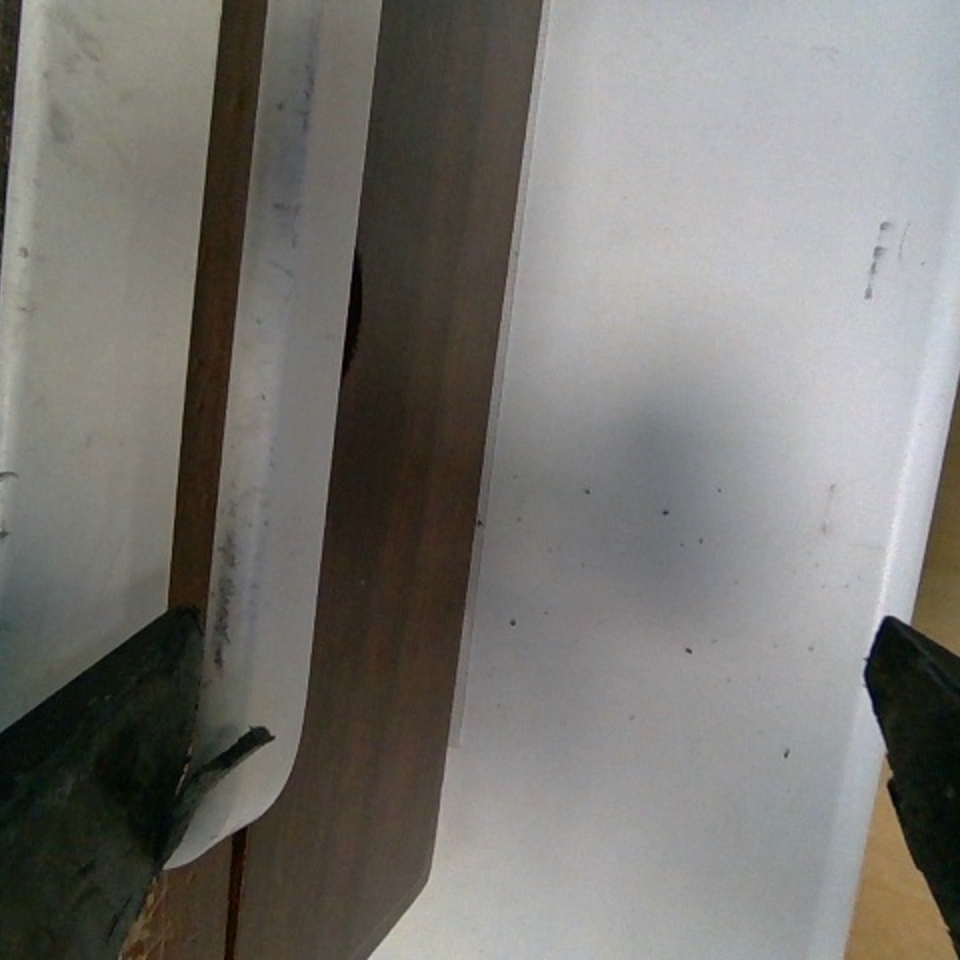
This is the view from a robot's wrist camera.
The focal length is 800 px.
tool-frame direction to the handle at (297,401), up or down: Up.
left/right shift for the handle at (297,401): 1.1 inches to the left.
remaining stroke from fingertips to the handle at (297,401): 0.3 inches.
